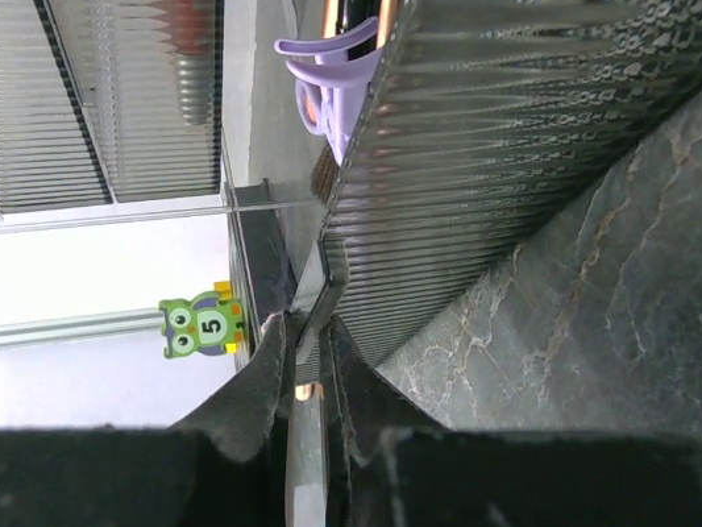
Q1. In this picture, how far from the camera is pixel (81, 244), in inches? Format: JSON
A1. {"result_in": 29.8}

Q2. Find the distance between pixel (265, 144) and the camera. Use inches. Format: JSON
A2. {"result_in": 20.1}

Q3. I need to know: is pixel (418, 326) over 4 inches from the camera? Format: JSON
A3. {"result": true}

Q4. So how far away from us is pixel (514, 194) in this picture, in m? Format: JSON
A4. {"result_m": 0.112}

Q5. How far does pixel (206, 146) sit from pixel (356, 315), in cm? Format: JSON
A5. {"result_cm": 11.1}

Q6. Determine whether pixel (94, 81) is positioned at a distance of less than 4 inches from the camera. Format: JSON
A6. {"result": false}

